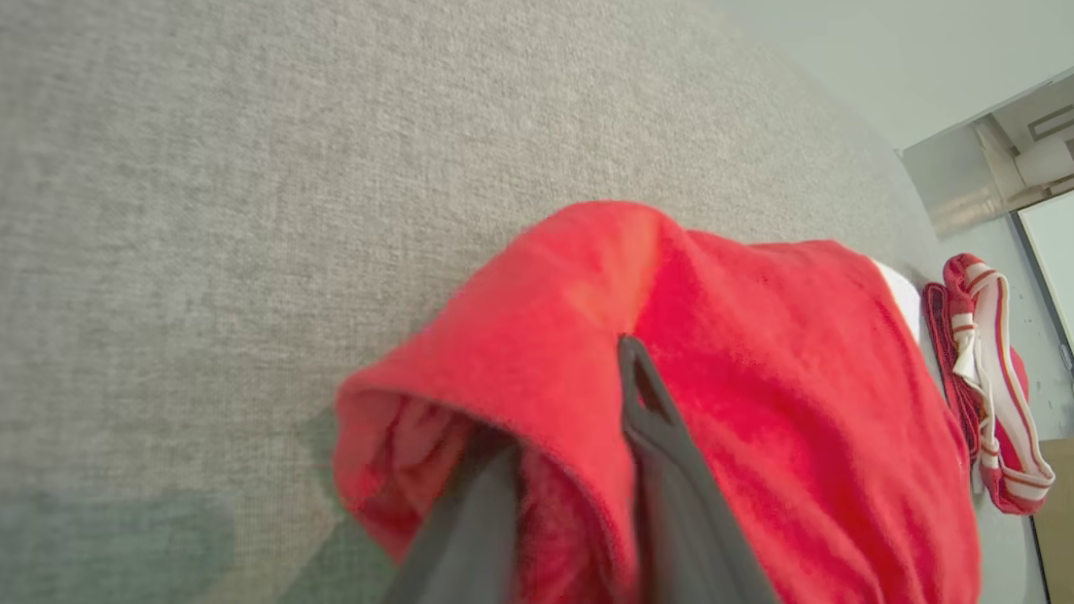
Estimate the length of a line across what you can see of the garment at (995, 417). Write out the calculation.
True size ≈ 17.6 cm
Opposite edges: (956, 256), (1019, 513)
Size in pixels = √((1019 − 956)² + (513 − 256)²) = 265 px
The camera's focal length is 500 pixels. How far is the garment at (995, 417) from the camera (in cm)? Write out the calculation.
Depth = focal length × true size / size in pixels = 500 × 17.6 / 265 = 33.2 cm
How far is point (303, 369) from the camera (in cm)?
9.9
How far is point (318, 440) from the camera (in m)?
0.097
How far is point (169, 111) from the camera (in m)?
0.096
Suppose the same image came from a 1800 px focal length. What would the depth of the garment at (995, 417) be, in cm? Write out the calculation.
Depth = focal length × true size / size in pixels = 1800 × 17.6 / 265 = 119.5 cm
